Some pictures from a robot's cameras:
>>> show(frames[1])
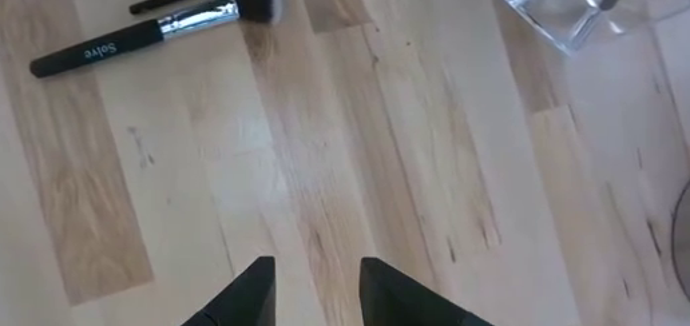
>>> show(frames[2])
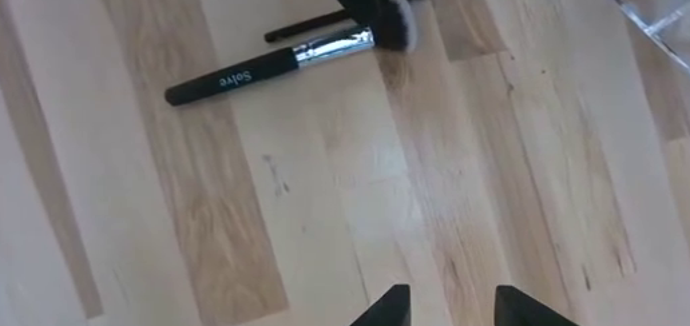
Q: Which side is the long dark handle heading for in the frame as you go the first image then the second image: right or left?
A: right
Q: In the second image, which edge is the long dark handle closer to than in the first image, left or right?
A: right
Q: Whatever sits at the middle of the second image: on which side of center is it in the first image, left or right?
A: left
